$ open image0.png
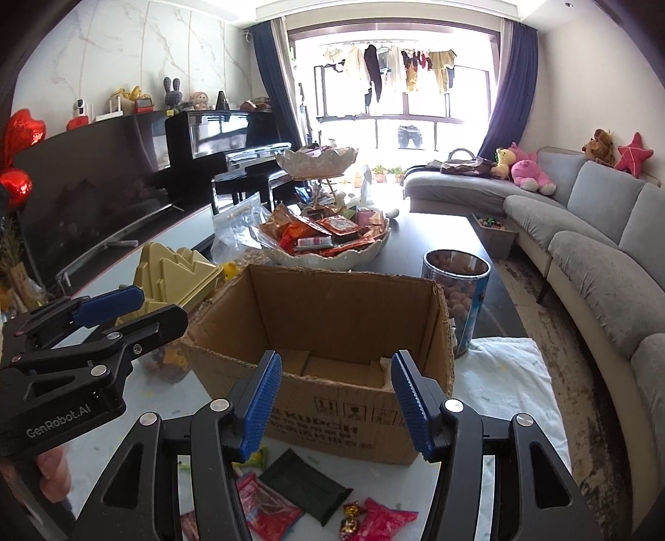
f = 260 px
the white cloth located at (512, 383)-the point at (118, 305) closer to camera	point at (118, 305)
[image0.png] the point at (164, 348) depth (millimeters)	313
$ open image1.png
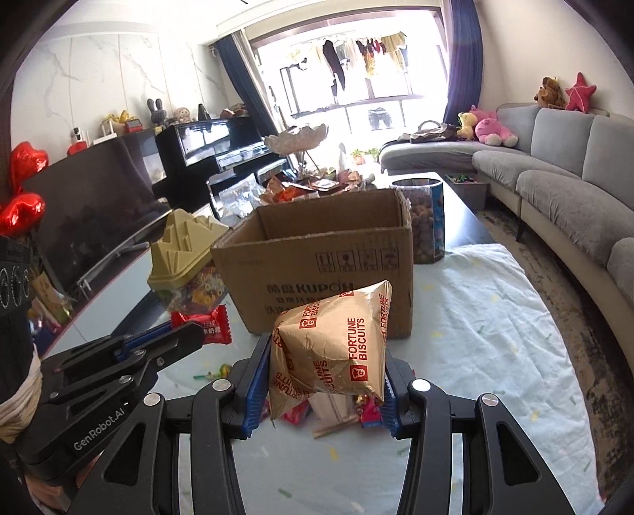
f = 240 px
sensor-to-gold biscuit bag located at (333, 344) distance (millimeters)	84
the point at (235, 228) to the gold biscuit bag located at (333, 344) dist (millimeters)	293
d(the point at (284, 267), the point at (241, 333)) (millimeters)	168
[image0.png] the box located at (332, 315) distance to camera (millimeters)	318
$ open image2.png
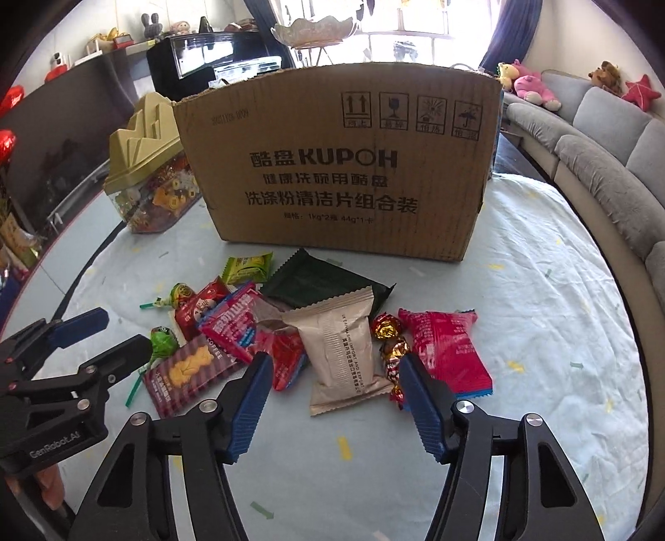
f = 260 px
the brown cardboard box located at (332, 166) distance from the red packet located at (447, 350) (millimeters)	133
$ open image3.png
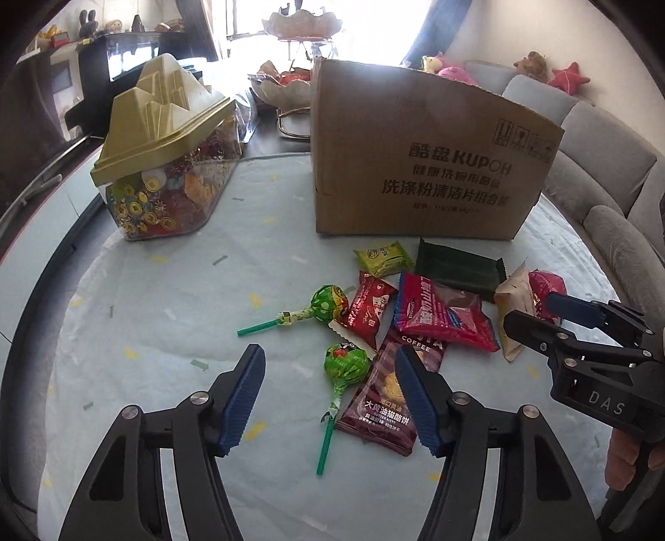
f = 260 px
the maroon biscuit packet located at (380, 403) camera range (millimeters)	130
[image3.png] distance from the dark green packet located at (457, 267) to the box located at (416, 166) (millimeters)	92
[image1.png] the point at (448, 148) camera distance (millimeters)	1497
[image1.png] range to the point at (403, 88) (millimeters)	2936
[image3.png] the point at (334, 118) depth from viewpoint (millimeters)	145
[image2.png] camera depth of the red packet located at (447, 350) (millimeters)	123
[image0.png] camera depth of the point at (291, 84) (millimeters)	2032
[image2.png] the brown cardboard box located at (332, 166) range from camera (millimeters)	158
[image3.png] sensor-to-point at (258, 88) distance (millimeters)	351
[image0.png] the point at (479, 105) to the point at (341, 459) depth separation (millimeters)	2165
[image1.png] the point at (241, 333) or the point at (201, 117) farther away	point at (201, 117)
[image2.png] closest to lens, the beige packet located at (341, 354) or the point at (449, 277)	beige packet located at (341, 354)
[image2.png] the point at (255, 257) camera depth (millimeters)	209
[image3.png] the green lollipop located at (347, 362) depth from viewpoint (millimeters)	134
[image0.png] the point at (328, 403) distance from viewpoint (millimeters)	173
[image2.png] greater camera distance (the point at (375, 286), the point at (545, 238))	point at (545, 238)
